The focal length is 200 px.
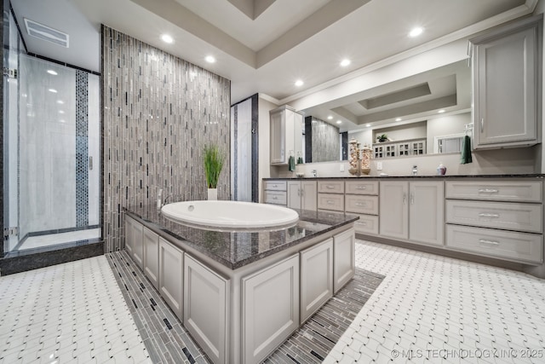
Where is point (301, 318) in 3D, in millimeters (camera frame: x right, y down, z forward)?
(155, 718, 1057)

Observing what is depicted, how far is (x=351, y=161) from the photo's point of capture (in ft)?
10.0

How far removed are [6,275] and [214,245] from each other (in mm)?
2079

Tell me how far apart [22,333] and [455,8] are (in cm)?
394

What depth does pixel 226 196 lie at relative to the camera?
317 centimetres

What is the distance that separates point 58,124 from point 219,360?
11.6 feet

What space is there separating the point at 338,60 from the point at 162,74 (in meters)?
2.31

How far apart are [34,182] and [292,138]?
364cm

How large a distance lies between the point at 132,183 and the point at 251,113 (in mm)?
2386

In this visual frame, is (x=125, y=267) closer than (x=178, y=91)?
Yes

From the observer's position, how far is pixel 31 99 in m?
2.41

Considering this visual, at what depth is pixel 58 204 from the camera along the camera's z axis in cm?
265

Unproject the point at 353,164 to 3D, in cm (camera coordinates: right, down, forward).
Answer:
(122, -26, 302)

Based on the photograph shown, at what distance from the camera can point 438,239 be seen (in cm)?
203

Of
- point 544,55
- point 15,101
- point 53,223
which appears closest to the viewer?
point 544,55

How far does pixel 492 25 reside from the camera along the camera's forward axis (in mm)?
2006

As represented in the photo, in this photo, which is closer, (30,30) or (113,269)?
(113,269)

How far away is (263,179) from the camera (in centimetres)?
380

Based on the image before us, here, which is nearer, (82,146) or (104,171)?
(104,171)

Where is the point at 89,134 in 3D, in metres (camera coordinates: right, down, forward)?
(-2.64, -0.69, 2.90)

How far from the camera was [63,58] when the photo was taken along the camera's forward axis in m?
2.70

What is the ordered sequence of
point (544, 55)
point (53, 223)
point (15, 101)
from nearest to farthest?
1. point (544, 55)
2. point (15, 101)
3. point (53, 223)

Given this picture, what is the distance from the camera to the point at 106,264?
185 cm
